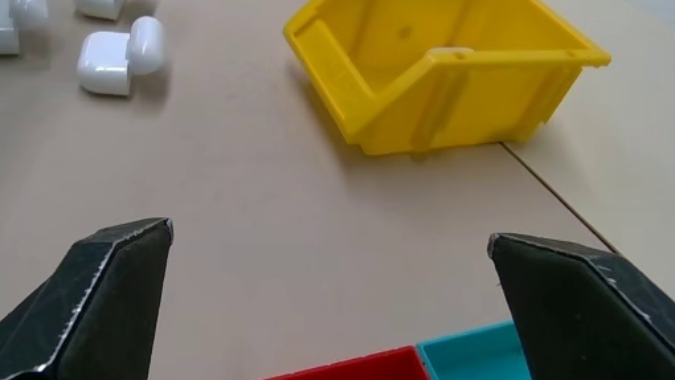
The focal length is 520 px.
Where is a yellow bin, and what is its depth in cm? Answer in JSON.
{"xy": [424, 61], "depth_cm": 26.9}
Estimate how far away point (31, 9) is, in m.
0.313
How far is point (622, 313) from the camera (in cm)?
6.5
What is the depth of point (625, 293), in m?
0.066
